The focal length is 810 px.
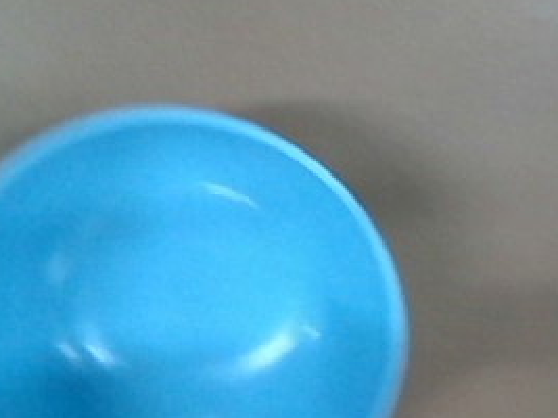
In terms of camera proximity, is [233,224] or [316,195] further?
[233,224]

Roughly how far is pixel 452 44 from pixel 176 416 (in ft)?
0.52

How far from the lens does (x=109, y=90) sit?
0.909 feet

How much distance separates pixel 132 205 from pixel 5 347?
0.06 metres

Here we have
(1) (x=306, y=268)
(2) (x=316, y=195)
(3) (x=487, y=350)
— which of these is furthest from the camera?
(3) (x=487, y=350)

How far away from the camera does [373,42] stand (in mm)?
273

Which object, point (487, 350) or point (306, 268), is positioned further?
point (487, 350)

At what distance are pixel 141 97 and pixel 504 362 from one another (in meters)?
0.16

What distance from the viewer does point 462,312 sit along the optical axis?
29.1 cm

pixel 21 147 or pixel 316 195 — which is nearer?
pixel 316 195

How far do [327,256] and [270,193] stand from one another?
27 millimetres

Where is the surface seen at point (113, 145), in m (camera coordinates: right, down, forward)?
(-0.047, -0.018, 0.241)

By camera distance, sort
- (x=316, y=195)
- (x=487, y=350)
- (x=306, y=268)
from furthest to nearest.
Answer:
1. (x=487, y=350)
2. (x=306, y=268)
3. (x=316, y=195)

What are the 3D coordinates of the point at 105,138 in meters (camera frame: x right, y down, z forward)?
(-0.048, -0.019, 0.234)

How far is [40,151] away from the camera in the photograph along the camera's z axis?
0.749 feet

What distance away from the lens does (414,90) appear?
0.905 feet

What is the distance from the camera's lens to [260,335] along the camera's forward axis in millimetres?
281

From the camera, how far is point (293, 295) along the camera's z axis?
276 mm

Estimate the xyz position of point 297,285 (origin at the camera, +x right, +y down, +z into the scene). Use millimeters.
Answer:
(7, 26, 274)

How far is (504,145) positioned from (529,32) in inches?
1.53

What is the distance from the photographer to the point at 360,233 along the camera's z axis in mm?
231

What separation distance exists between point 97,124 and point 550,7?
6.06 inches

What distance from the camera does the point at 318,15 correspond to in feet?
0.89
